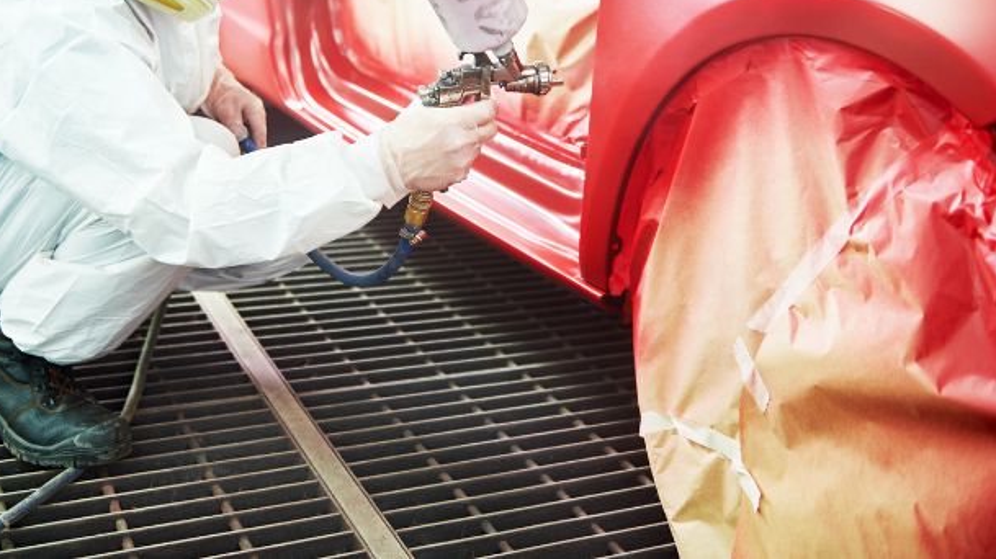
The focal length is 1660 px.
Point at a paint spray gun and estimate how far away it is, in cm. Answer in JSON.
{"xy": [473, 33], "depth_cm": 168.7}
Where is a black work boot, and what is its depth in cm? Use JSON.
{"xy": [36, 407], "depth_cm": 185.9}
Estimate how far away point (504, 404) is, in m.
2.031
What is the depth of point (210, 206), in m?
1.697
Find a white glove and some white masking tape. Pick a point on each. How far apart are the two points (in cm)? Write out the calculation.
White glove: at (437, 143), depth: about 170.7 cm
White masking tape: at (708, 443), depth: about 163.4 cm
Difference across the image: about 39.9 cm
Depth difference = 170.7 - 163.4 = 7.3 cm
Distance = sqrt(difference across the image^2 + depth difference^2) = sqrt(39.9^2 + 7.3^2) = 40.6 cm
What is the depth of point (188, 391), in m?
2.016
